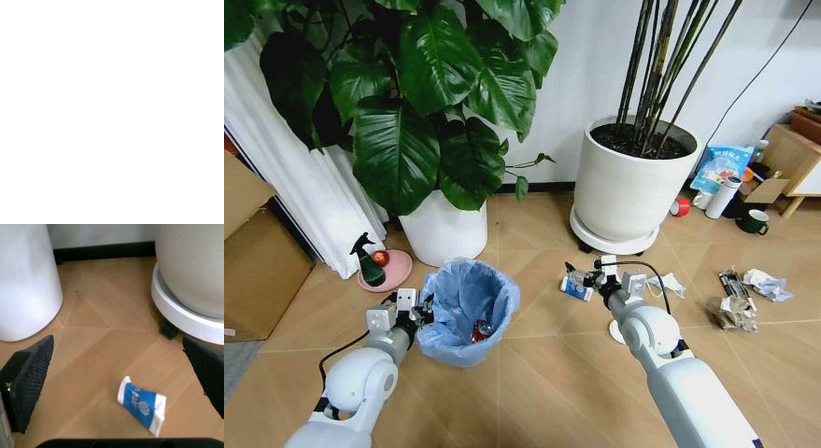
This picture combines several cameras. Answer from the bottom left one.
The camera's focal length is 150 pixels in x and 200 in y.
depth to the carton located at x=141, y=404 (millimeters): 380
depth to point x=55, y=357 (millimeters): 544
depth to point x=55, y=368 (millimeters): 517
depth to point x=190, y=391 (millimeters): 445
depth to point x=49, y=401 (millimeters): 455
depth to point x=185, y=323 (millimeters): 463
